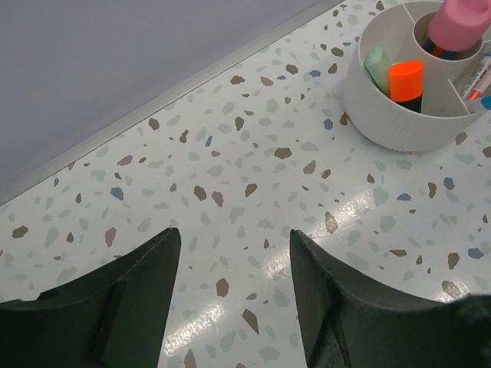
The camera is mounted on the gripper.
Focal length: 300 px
left or right of the gripper, the pink pen located at [461, 22]? -> Right
Which direction and how far sideways to align the fingertips with the orange-and-black highlighter located at [404, 74], in cm? Round it. Say it as you would aloud. -> Right by fourteen centimetres
How far are the tips of the gripper jaws from the pale green pen located at [377, 64], in cm? Round it. Say it as you would aloud. -> Twenty-two centimetres
